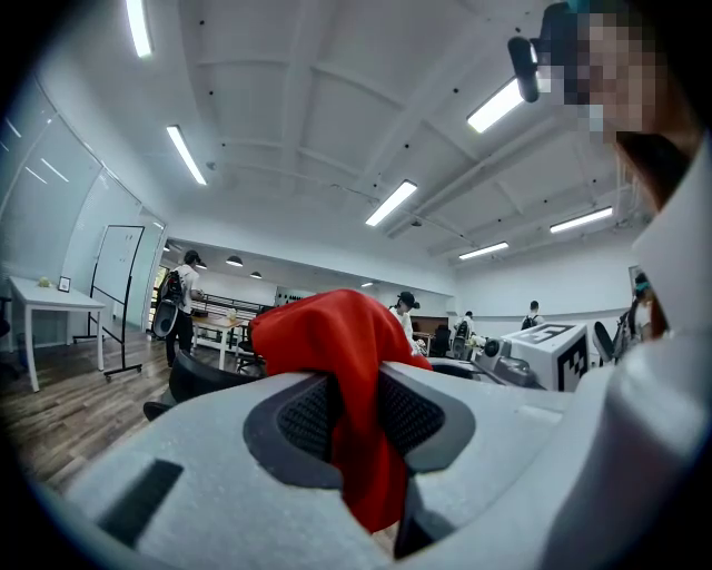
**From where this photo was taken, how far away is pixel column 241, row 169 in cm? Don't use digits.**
Two hundred eighty-four centimetres.

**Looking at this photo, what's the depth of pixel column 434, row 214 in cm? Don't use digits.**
Three hundred fifty-one centimetres.

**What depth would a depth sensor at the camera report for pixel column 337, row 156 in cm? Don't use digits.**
Two hundred sixty-two centimetres.

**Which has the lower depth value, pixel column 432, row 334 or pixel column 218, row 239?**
Pixel column 218, row 239.

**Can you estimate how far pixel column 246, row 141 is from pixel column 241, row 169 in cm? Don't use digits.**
Eighty-three centimetres.

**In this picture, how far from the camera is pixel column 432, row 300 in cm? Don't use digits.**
Six hundred two centimetres.

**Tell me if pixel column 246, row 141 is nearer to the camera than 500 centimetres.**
Yes.

